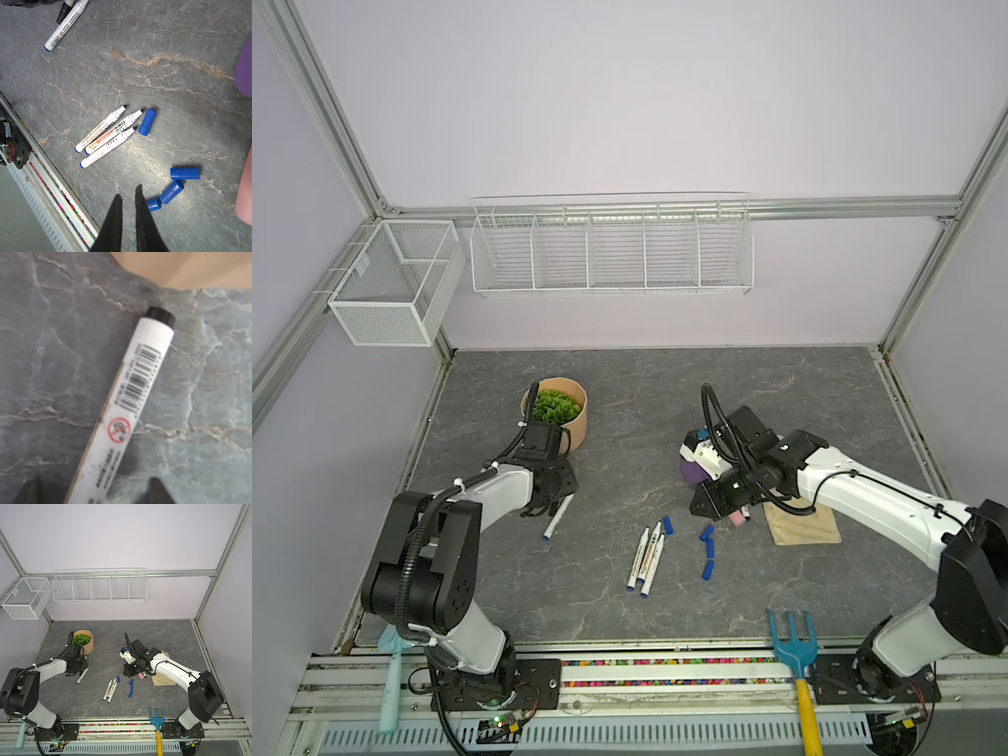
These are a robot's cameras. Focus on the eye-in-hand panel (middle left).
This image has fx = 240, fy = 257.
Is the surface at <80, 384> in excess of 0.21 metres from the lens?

No.

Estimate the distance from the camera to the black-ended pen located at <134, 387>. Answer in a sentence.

Looking through the camera, the black-ended pen located at <134, 387> is about 0.102 metres away.

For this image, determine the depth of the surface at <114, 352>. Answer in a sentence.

From the viewpoint of this photo, the surface at <114, 352> is 0.103 metres away.

